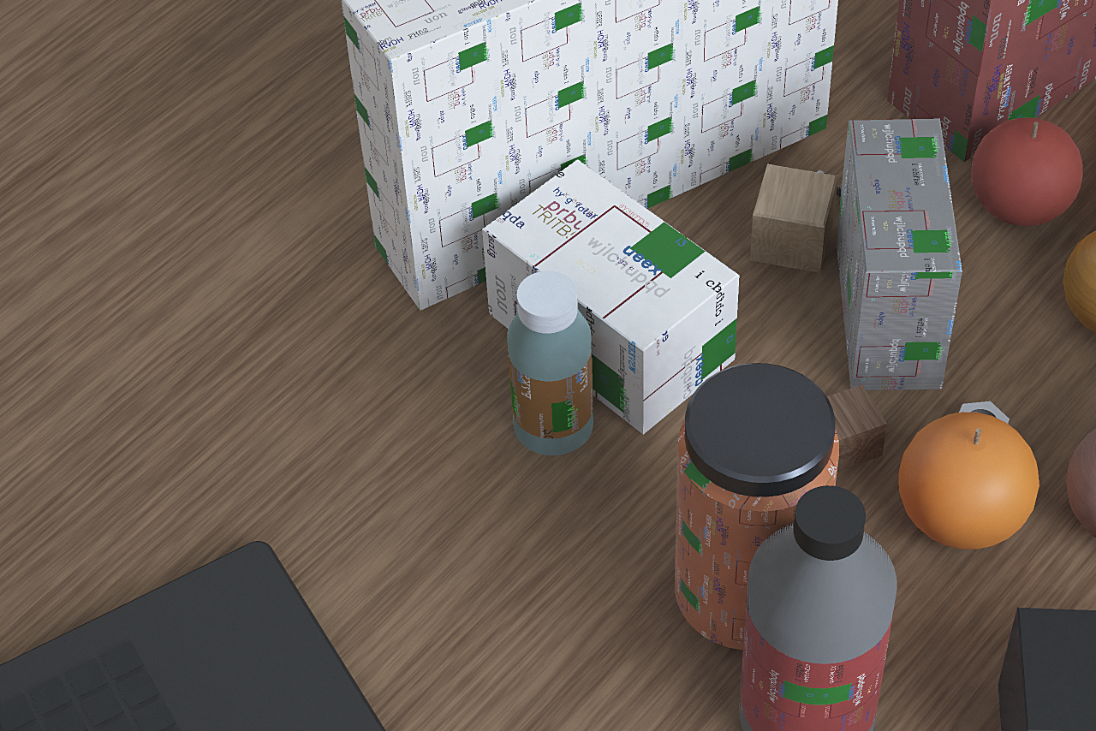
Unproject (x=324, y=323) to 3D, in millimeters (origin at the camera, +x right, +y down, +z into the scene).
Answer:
(-125, -23, 1244)

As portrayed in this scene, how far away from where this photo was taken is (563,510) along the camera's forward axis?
3.807 ft

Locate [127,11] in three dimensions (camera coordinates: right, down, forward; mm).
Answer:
(-266, -223, 1409)

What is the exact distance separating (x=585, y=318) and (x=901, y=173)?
18.4 cm

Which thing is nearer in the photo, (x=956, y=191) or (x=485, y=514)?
(x=485, y=514)

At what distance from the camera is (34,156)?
133.2 cm

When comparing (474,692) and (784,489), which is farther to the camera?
(474,692)

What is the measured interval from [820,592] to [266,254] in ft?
1.481

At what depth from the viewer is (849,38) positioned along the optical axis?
1372mm

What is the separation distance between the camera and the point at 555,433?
116.7 centimetres

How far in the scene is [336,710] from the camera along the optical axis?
1077 millimetres

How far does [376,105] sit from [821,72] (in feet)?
0.921

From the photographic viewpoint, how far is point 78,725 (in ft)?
3.528

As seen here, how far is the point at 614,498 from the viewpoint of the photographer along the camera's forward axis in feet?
3.819

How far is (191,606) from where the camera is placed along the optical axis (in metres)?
1.117

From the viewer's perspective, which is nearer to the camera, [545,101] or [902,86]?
[545,101]

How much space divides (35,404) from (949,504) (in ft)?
1.617

